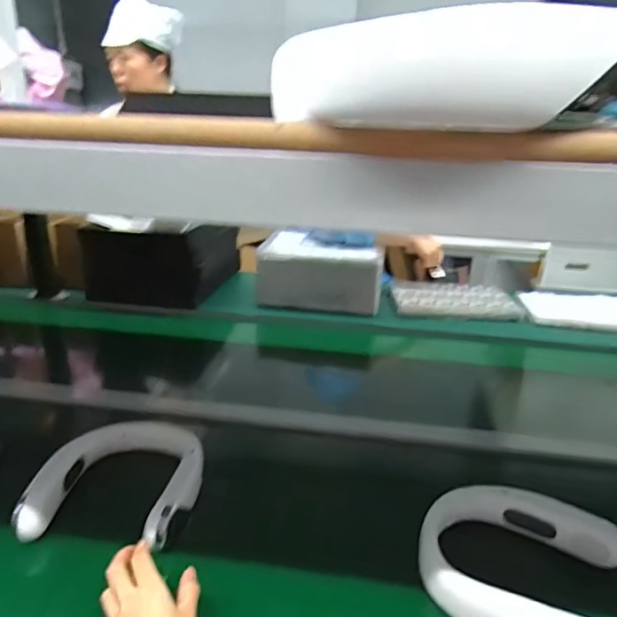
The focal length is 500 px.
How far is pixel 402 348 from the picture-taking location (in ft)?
5.191

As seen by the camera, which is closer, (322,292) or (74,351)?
(322,292)

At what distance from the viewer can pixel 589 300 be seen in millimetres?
1374

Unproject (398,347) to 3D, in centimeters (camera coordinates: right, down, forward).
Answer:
(28.4, 12.4, 157.7)

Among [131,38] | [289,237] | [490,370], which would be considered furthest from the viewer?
[490,370]

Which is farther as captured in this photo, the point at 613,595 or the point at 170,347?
the point at 170,347

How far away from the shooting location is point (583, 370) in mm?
1746

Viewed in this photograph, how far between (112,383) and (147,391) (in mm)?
101

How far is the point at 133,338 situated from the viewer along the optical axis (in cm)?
142.7

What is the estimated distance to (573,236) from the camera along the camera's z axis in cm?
148.4

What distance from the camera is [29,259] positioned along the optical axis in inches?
52.90

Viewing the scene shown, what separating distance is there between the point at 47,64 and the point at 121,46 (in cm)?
43.9

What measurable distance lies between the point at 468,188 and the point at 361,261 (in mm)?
365

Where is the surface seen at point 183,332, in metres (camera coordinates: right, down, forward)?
(-0.352, 0.069, 1.414)

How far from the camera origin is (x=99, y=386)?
1420 millimetres

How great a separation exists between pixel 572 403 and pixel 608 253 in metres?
0.618

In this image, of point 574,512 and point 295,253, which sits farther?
point 295,253

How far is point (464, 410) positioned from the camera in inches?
73.31

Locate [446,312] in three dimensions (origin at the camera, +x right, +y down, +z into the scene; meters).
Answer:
(0.355, 0.010, 1.287)

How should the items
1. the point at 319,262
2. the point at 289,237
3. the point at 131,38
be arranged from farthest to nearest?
1. the point at 131,38
2. the point at 289,237
3. the point at 319,262

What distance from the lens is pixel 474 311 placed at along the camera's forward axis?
1261 mm

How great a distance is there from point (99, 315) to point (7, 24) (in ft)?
2.360

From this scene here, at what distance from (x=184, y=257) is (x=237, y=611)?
0.957m
